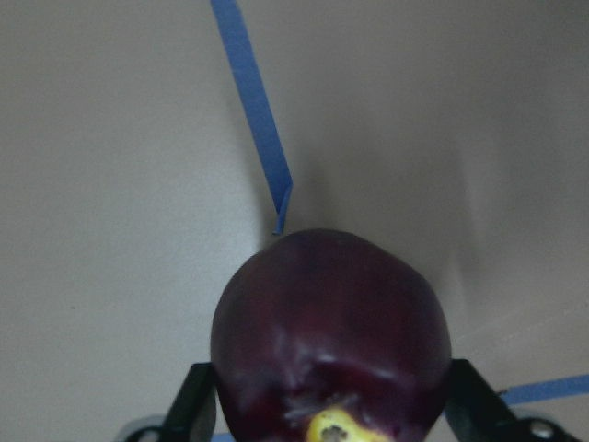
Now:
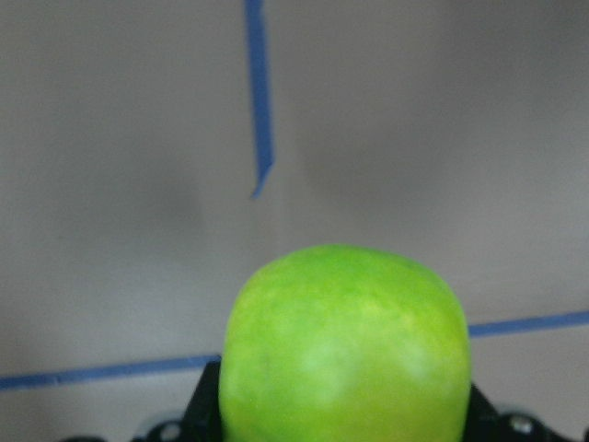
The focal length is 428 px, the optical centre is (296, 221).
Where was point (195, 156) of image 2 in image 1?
[195, 198]
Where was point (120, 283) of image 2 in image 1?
[147, 355]
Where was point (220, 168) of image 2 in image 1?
[227, 208]
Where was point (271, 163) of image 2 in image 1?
[288, 191]
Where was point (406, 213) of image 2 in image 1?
[489, 227]
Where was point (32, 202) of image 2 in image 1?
[41, 278]
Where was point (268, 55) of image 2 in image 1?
[255, 54]
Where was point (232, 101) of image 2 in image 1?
[223, 123]
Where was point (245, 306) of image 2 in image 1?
moved
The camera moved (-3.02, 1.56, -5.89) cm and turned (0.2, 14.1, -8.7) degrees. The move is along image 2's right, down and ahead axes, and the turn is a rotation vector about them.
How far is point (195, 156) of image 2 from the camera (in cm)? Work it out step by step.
Same point in image 1: (195, 198)
Lens distortion: small
With the camera's turn undone = (195, 198) rotated by (-0.2, -14.1, 8.7) degrees = (80, 172)
Shift in x = 80 − 195 = -115 px
Pixels from centre = 80 − 296 = -216 px
Depth = (focal length × move right − pixels from centre × move ahead) / shift = (428 × (-3.02) − (-216) × (-5.89)) / (-115) = (-1292.56 − 1272.24) / (-115) = -2564.8 / (-115) = 22.3 cm
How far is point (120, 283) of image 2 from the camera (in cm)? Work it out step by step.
Same point in image 1: (147, 355)
Lens distortion: small
With the camera's turn undone = (147, 355) rotated by (-0.2, -14.1, 8.7) degrees = (-8, 339)
Shift in x = -8 − 120 = -128 px
Pixels from centre = -8 − 296 = -304 px
Depth = (focal length × move right − pixels from centre × move ahead) / shift = (428 × (-3.02) − (-304) × (-5.89)) / (-128) = (-1292.56 − 1790.56) / (-128) = -3083.12 / (-128) = 24.1 cm
